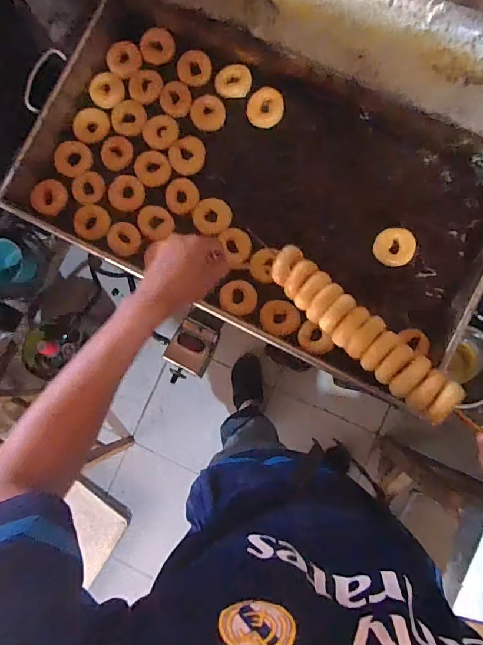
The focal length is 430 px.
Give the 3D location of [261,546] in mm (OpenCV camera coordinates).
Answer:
(17, 196, 374)

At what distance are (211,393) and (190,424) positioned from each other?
0.147 m

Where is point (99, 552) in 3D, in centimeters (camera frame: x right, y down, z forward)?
(-51.6, 83.8, 155.1)

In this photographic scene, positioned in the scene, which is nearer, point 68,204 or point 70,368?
point 70,368

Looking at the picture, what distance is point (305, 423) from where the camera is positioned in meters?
1.665

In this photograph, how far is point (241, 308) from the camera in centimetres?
80.5

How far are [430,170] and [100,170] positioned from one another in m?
0.644

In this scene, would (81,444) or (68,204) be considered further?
(68,204)

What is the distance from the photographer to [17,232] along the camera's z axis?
4.540 ft

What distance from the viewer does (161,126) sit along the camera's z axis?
84.5cm

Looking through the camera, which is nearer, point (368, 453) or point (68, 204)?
point (68, 204)

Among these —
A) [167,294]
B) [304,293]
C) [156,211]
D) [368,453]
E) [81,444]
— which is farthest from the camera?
[368,453]

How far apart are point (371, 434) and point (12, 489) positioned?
4.585 feet

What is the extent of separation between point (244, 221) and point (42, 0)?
93.2cm

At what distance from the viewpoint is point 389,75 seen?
0.737m

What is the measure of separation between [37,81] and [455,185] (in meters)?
0.808

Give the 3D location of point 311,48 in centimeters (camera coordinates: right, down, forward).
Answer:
(12.4, -48.5, 75.4)

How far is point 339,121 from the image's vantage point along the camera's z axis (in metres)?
0.838

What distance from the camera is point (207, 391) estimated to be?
1603mm

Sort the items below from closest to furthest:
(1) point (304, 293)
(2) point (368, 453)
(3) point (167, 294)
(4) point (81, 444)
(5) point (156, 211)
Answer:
(4) point (81, 444), (3) point (167, 294), (1) point (304, 293), (5) point (156, 211), (2) point (368, 453)

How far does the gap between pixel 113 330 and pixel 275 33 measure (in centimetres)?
61.9

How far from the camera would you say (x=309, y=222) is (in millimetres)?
918

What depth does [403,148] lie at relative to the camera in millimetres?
820
